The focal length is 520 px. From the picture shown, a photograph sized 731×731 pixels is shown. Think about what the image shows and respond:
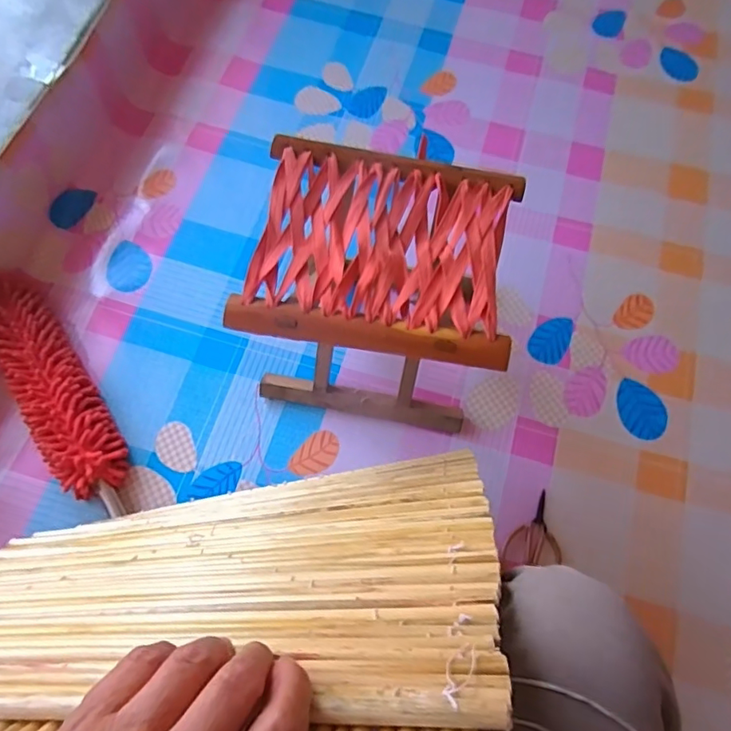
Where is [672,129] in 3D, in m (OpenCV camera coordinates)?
(0.534, -0.410, 0.908)

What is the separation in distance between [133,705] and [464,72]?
103.0 cm

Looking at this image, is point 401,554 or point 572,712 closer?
point 572,712

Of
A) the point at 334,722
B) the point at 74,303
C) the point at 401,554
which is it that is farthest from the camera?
the point at 74,303

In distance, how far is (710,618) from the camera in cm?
64.1

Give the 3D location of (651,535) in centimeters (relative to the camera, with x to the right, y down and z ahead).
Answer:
(38.2, 22.8, 69.8)

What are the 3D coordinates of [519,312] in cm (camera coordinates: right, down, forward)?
(23.4, -8.0, 79.2)

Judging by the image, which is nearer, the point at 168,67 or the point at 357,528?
the point at 357,528

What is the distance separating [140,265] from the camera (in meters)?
0.792

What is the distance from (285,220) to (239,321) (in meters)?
0.125

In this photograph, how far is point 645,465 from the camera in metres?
0.715

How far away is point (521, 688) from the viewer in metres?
0.273

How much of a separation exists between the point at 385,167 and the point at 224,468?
1.435ft

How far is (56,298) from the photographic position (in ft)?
2.577

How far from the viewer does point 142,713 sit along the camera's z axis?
0.184 metres

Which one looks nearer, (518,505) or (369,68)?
(518,505)

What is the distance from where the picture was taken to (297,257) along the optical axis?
1.790 ft

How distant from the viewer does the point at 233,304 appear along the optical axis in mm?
518

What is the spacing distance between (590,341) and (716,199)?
0.351m

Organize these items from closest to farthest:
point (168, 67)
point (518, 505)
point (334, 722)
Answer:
point (334, 722) < point (518, 505) < point (168, 67)

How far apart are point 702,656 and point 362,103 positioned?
952mm

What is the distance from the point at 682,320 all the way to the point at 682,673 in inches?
18.89

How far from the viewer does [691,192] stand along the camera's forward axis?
870 millimetres
